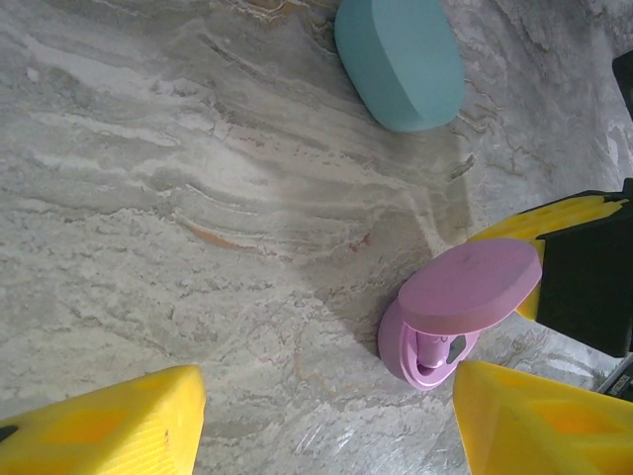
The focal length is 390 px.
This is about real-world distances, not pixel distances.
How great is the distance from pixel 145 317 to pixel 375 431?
0.11 meters

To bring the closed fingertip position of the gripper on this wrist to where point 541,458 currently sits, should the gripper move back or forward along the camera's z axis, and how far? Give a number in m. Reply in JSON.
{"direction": "back", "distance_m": 0.036}

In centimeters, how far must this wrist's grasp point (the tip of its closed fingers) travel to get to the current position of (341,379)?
6.1

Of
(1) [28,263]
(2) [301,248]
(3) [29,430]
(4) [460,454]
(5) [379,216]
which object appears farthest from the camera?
(4) [460,454]

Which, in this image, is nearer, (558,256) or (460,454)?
(558,256)

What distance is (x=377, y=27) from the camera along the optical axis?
125 mm

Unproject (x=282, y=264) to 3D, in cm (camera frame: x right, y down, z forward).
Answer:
(-1.3, 0.9, 13.3)

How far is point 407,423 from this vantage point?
0.18 metres

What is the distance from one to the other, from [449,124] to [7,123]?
0.565 feet

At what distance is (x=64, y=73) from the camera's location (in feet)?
0.31

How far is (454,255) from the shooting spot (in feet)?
0.51

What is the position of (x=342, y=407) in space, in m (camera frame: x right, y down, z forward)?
(0.008, 0.066, 0.151)

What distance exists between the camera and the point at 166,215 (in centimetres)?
10.9

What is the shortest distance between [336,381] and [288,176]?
80mm

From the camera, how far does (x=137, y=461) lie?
63 millimetres

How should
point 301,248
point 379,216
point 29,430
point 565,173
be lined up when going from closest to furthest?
1. point 29,430
2. point 301,248
3. point 379,216
4. point 565,173

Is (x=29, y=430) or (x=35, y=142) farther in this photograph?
(x=35, y=142)

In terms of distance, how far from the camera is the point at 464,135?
0.651ft

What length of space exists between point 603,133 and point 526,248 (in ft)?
0.88

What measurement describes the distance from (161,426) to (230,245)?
60mm

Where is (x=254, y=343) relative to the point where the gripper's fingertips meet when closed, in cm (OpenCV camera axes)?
(-2.3, 0.0, 3.4)

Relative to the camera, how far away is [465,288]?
134 millimetres

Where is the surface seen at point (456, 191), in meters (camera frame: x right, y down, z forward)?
(0.068, -0.023, 0.195)

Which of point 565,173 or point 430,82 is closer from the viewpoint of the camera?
point 430,82

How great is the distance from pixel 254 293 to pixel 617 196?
16.5cm

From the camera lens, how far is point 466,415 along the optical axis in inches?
3.36

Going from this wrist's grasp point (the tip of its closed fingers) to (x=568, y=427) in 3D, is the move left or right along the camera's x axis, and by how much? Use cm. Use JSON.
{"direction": "right", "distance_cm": 4.3}
